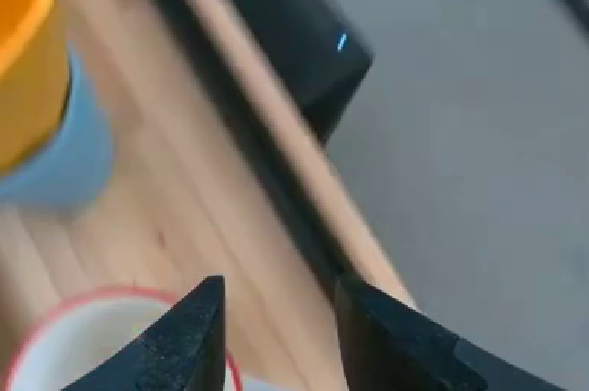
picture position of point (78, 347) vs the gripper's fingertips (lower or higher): Lower.
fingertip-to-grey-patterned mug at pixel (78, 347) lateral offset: 6.9cm to the left.
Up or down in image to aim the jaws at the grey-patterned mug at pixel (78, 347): Down.
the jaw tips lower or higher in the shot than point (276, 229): Lower.
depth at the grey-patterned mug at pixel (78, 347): 18.2cm.
